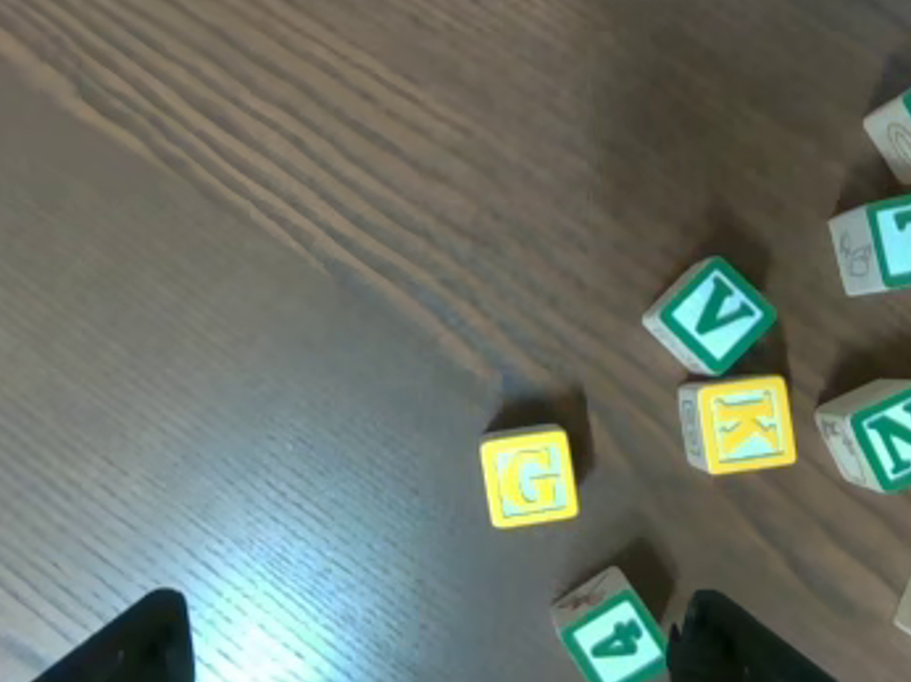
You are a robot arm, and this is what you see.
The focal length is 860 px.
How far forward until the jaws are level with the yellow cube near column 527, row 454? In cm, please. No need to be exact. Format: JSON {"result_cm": 18}
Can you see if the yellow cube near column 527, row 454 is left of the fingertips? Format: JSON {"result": false}
